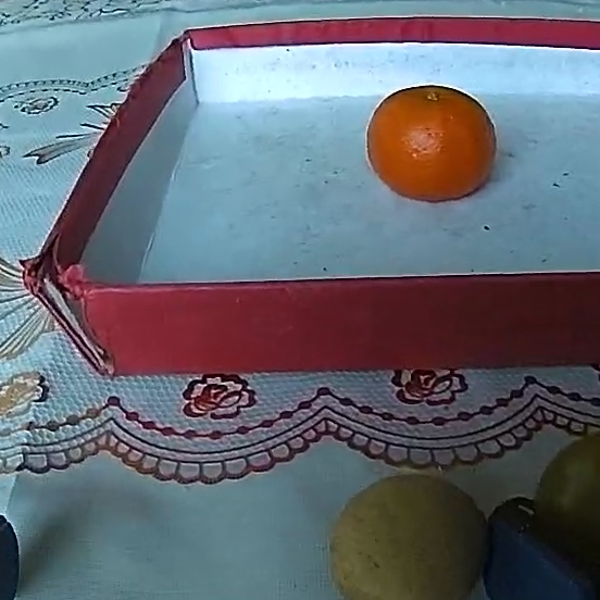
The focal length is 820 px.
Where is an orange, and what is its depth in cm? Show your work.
Location: (432, 138)
Endpoints: (366, 142), (495, 142)
Size in pixels = 495 - 366 = 129 px
Real size: about 4.3 cm
Depth = focal length * real size / size in pixels = 820 * 4.3 / 129 = 27.3 cm
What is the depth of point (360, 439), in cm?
18.8
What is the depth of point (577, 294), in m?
0.178
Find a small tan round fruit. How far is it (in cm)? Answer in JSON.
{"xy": [408, 540], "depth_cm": 13.9}
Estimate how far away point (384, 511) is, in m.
0.143
